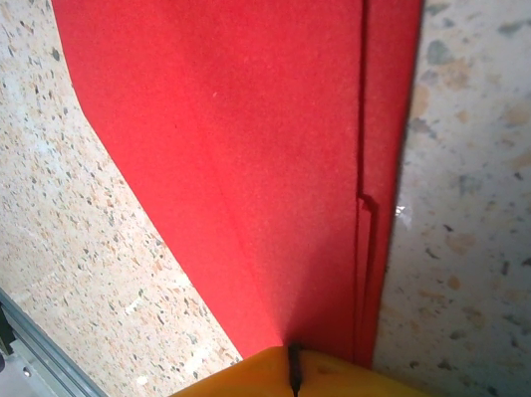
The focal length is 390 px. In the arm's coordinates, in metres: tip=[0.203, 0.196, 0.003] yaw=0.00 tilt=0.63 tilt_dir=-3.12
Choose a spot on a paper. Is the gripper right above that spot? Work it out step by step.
Paper: at (242, 130)
Going straight down, the gripper lands at: (301, 365)
Offset right in the image ≈ -0.012 m
Offset up in the image ≈ 0.056 m
Image right, in the arm's axes = (cos(yaw), sin(yaw)) = (cos(0.00), sin(0.00)) = (1.000, 0.000)
Image up, in the arm's axes = (-sin(yaw), cos(yaw)) = (0.000, 1.000)
Move = offset right × image right + offset up × image up = -0.012 × (1.000, 0.000) + 0.056 × (0.000, 1.000) = (-0.012, 0.056) m
Target = tip + move = (0.203, 0.196) + (-0.012, 0.056) = (0.191, 0.252) m
Distance to move = √((-0.012)² + 0.056²) = 0.057 m
Lined up (within 0.02 m)? 0.057 ≥ 0.02, so no
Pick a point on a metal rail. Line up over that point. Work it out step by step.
Metal rail: at (57, 365)
Going straight down, the gripper lands at: (301, 365)
Offset right in the image ≈ -0.222 m
Offset up in the image ≈ -0.144 m
Image right, in the arm's axes = (cos(yaw), sin(yaw)) = (cos(0.00), sin(0.00)) = (1.000, 0.000)
Image up, in the arm's axes = (-sin(yaw), cos(yaw)) = (0.000, 1.000)
Move = offset right × image right + offset up × image up = -0.222 × (1.000, 0.000) + (-0.144) × (0.000, 1.000) = (-0.222, -0.144) m
Target = tip + move = (0.203, 0.196) + (-0.222, -0.144) = (-0.019, 0.052) m
Distance to move = √((-0.222)² + (-0.144)²) = 0.265 m
Lined up to begin with (within 0.02 m)? 0.265 ≥ 0.02, so no
